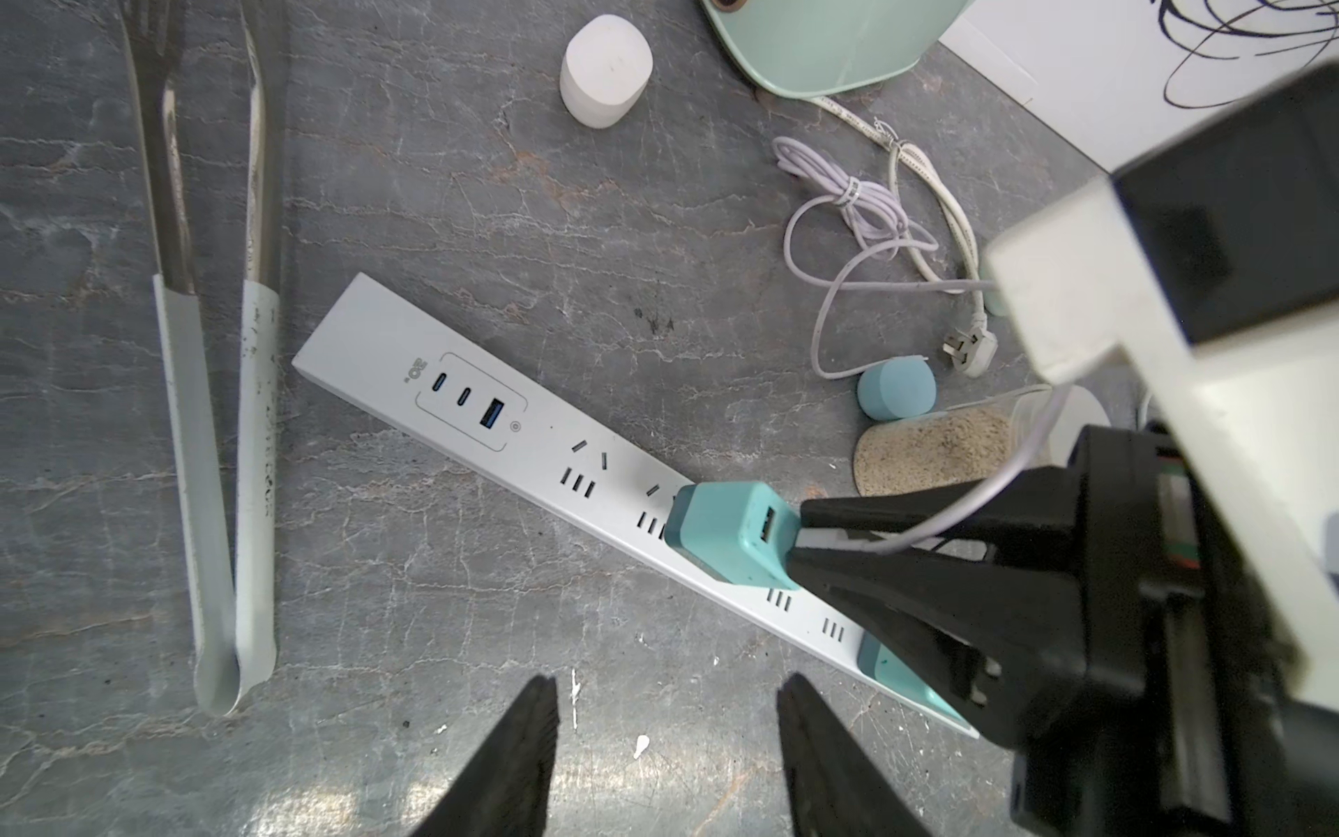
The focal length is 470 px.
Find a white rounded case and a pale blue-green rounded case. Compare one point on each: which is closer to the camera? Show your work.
White rounded case: at (604, 70), depth ≈ 26.0 cm
Pale blue-green rounded case: at (896, 392), depth ≈ 33.0 cm
Depths: 26.0 < 33.0
Closer: white rounded case
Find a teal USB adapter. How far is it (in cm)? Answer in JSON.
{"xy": [724, 532], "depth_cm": 16.8}
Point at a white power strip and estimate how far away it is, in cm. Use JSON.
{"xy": [471, 413], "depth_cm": 20.0}
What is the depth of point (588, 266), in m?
0.267
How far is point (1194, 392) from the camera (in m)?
0.078
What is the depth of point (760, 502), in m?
0.169
